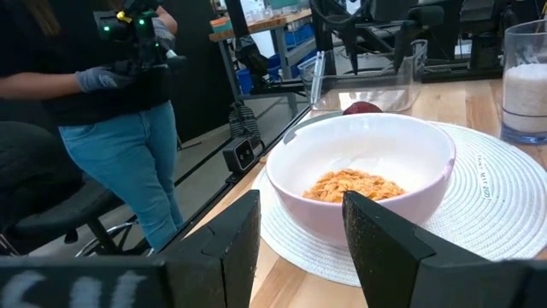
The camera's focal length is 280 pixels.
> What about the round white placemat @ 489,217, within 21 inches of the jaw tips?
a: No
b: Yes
b
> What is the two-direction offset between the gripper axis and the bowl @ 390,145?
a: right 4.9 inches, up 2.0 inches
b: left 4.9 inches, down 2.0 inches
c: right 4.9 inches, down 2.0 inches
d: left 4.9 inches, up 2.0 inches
c
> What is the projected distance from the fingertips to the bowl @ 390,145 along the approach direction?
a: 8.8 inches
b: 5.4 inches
a
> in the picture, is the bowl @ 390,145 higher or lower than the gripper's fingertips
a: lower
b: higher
b
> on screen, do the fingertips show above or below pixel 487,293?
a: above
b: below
a
